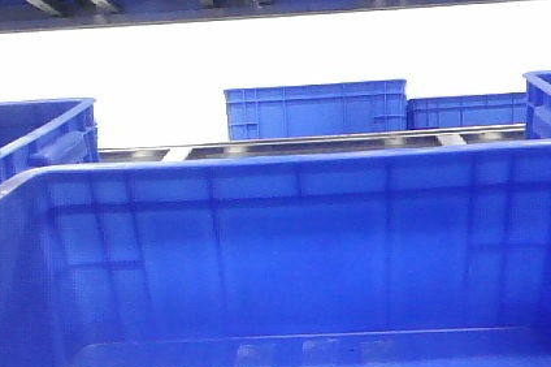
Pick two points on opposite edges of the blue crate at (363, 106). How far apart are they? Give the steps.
Real size ~ 41.6 cm
Edges: (227, 115), (405, 104)
Size in pixels = sqrt((405 - 227)**2 + (115 - 104)**2) = 178 px
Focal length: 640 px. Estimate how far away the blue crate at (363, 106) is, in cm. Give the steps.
Distance = focal length * real size / size in pixels = 640 * 41.6 / 178 = 149.6 cm
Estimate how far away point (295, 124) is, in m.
1.503
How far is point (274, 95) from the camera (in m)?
1.490
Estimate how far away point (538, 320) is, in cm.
53.3
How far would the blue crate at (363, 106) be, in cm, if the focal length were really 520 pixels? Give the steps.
Distance = focal length * real size / size in pixels = 520 * 41.6 / 178 = 121.5 cm
